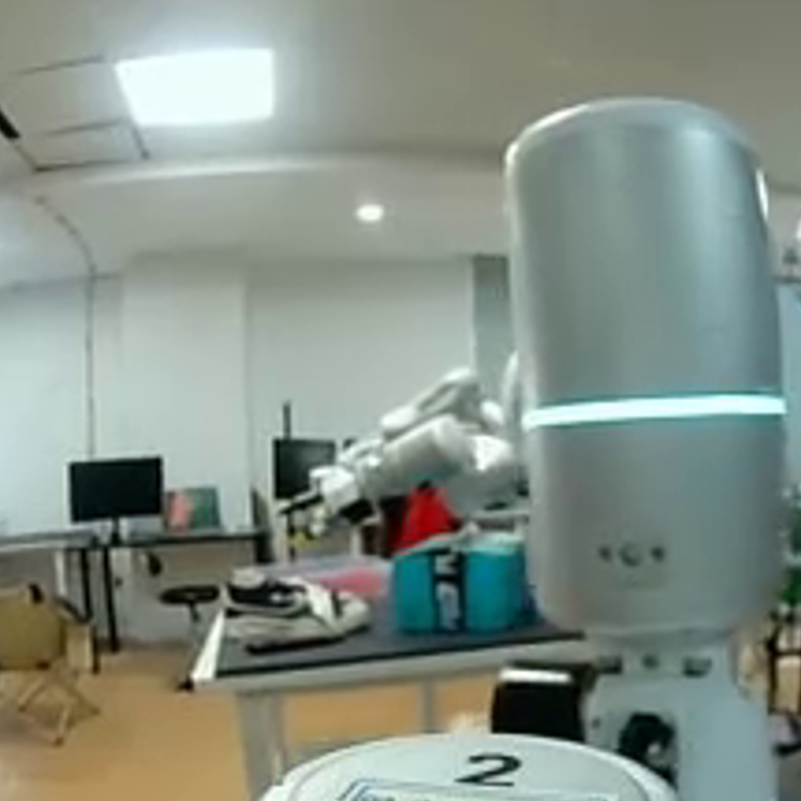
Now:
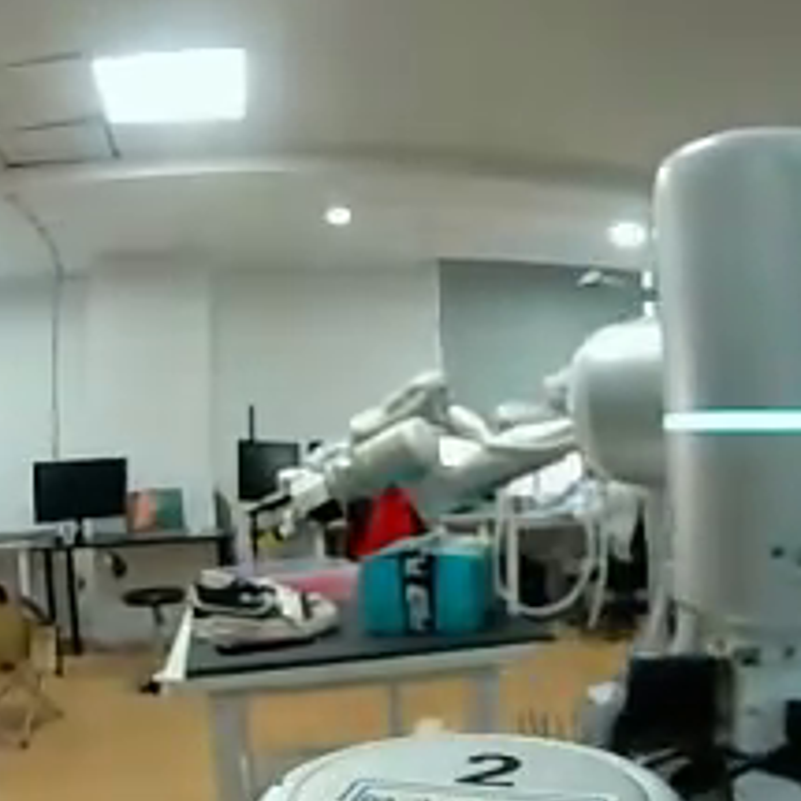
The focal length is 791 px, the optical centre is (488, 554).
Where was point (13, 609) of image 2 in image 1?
[48, 608]
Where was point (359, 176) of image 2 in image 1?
[390, 174]
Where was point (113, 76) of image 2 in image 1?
[138, 78]
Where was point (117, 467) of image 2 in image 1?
[153, 466]
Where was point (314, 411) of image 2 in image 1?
[351, 408]
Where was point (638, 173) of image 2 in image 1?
hidden
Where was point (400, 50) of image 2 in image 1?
[426, 47]
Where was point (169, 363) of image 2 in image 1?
[203, 362]
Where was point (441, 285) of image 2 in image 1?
[476, 281]
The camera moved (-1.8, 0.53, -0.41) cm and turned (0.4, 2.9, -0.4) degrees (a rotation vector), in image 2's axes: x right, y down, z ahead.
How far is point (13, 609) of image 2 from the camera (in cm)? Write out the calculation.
In image 1: (48, 608)
Lens distortion: too large to triangulate
Depth by eye ≈ 276.5 cm
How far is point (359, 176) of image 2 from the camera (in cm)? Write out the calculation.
In image 1: (390, 174)
Lens distortion: too large to triangulate
Depth by eye ≈ 354.4 cm
